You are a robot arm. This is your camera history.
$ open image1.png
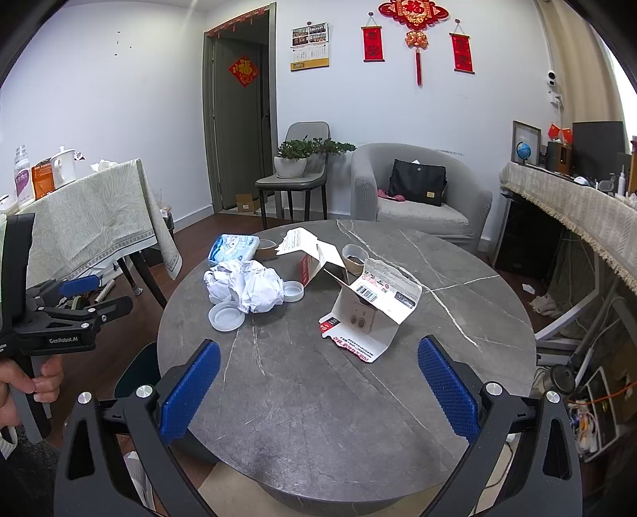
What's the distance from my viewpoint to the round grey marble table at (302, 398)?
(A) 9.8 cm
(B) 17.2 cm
(B) 17.2 cm
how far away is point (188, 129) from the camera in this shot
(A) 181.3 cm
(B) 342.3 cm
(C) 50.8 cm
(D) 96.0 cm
(A) 181.3 cm
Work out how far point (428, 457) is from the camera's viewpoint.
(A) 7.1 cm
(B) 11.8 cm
(B) 11.8 cm
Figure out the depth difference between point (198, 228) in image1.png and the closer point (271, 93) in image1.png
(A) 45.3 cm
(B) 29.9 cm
(A) 45.3 cm
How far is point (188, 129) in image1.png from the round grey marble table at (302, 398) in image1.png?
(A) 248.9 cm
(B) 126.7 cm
(A) 248.9 cm
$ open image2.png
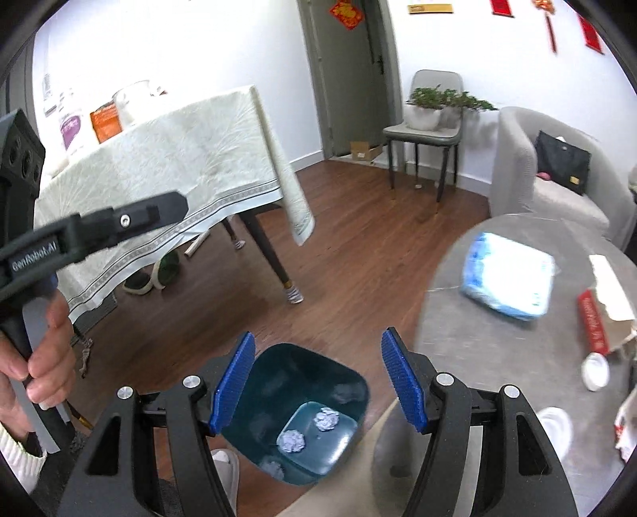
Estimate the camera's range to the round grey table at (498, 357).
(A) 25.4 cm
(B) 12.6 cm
(B) 12.6 cm
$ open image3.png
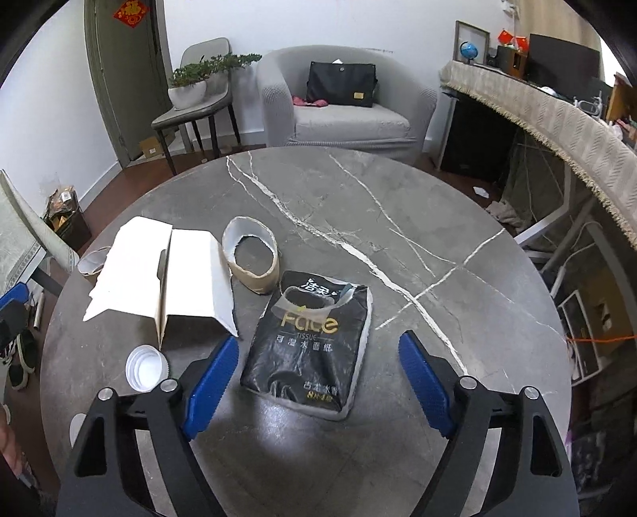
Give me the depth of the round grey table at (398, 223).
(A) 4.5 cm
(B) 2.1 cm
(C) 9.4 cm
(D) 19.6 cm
(D) 19.6 cm
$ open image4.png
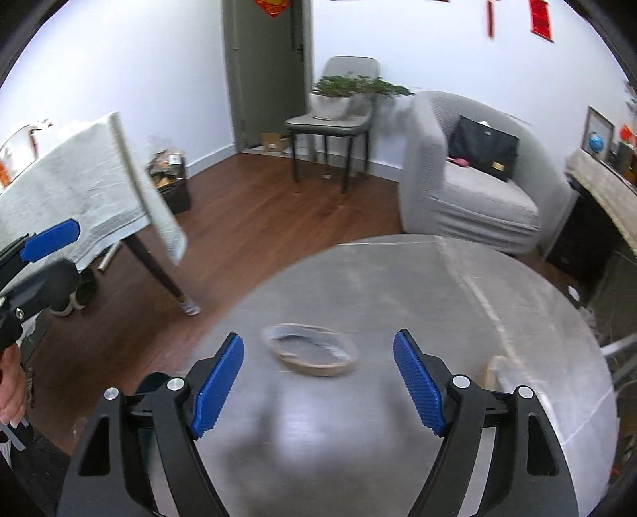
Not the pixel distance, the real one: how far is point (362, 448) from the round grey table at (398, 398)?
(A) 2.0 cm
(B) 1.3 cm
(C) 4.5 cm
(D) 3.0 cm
(C) 4.5 cm
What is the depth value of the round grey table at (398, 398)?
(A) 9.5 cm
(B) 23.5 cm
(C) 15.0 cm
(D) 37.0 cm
(C) 15.0 cm
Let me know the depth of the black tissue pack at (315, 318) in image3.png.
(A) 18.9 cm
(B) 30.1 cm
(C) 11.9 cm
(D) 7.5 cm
(C) 11.9 cm
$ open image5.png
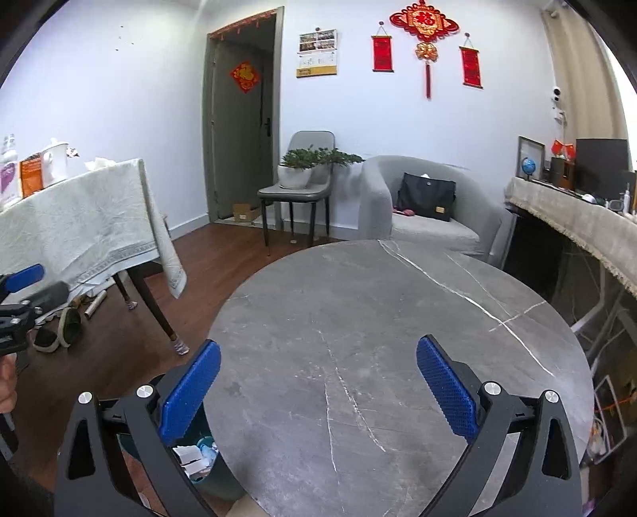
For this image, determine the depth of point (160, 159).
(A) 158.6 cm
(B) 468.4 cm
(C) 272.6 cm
(A) 158.6 cm
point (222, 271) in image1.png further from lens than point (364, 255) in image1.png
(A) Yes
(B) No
(B) No
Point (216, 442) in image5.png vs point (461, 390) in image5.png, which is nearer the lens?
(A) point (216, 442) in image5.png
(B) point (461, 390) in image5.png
(B) point (461, 390) in image5.png
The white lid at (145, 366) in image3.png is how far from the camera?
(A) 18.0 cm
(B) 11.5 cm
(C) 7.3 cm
(B) 11.5 cm
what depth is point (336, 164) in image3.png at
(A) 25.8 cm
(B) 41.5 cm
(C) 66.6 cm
(A) 25.8 cm
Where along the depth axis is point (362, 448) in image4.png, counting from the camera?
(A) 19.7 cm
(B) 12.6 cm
(B) 12.6 cm
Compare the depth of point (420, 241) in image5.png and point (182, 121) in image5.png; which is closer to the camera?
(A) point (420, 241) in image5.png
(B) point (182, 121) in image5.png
(A) point (420, 241) in image5.png
